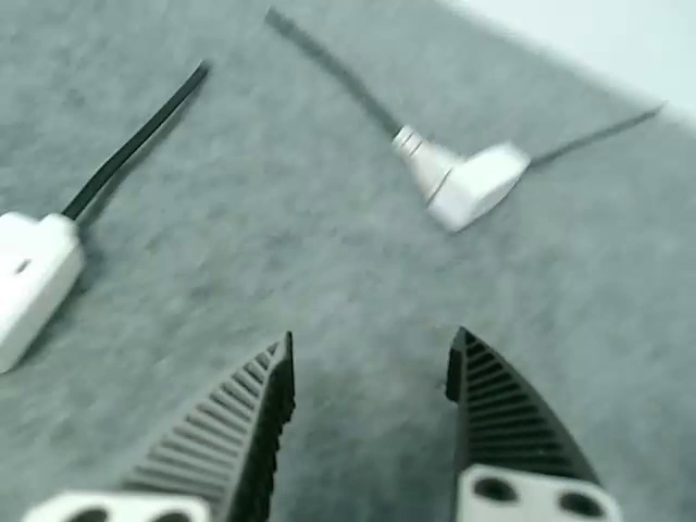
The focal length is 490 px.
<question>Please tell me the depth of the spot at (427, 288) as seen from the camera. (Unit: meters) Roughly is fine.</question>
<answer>0.21 meters.</answer>
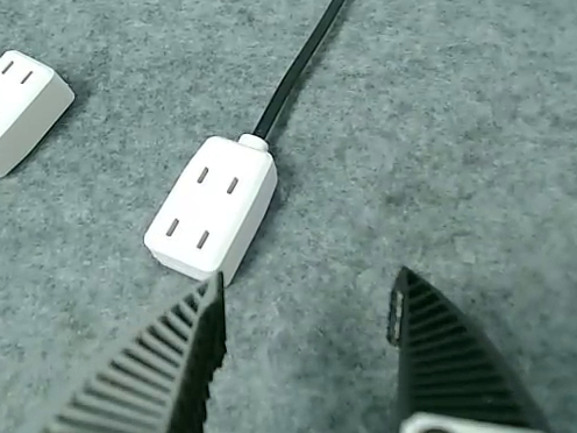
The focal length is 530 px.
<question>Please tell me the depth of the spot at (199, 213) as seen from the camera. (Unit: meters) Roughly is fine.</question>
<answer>0.17 meters.</answer>
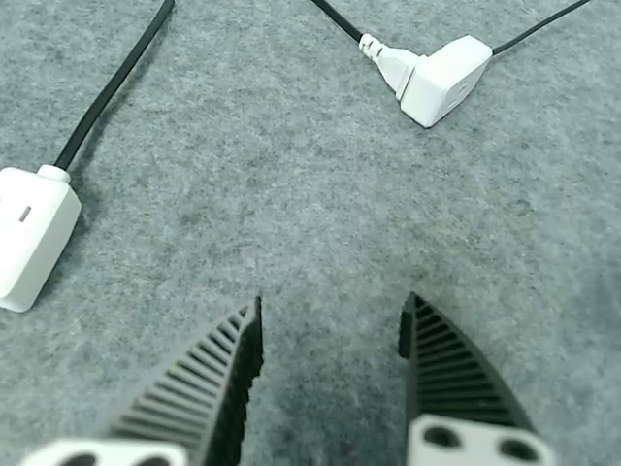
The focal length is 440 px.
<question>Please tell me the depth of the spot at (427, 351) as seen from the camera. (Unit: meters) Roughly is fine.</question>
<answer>0.10 meters.</answer>
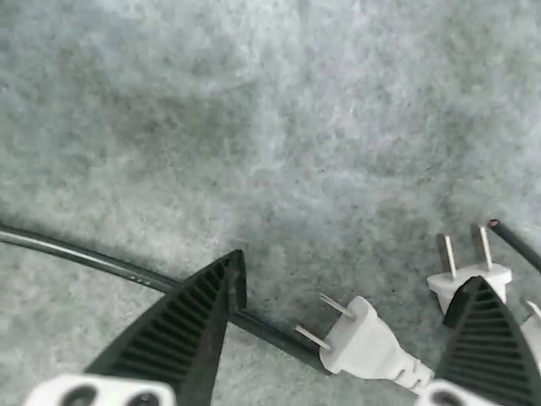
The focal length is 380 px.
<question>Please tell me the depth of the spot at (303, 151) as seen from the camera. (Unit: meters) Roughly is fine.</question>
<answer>0.12 meters.</answer>
